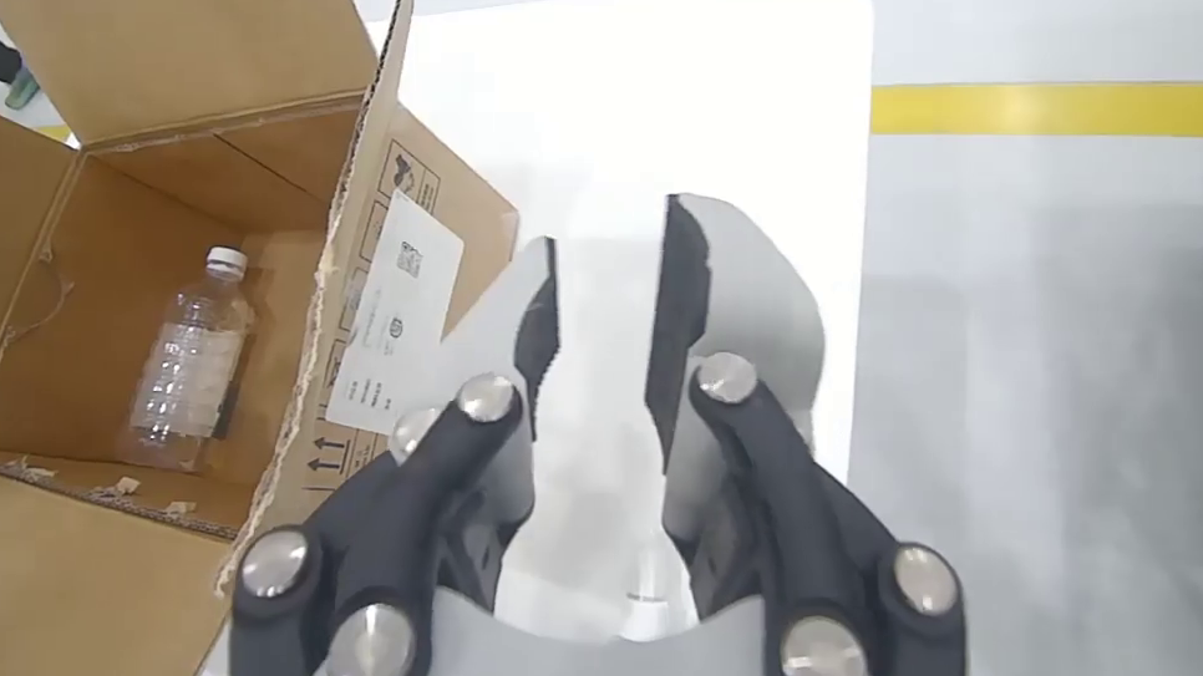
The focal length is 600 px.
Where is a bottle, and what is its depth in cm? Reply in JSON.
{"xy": [188, 362], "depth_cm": 46.8}
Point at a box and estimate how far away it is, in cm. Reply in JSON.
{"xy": [49, 314], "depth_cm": 41.5}
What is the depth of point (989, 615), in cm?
73.4
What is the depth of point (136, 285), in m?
0.471
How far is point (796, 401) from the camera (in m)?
0.088
